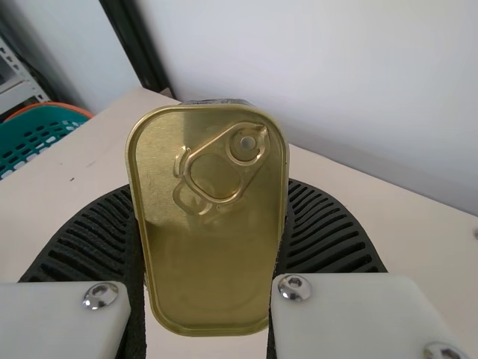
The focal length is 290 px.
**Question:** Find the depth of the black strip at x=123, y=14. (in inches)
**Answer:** Estimated at 19.5 in.

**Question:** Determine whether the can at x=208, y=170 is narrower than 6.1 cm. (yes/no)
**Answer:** Yes.

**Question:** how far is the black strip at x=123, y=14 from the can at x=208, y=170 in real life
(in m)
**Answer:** It's about 0.524 m.

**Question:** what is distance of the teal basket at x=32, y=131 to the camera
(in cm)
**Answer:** 75.6 cm, roughly.

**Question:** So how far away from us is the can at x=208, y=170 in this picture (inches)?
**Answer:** Depth: 3.6 in.

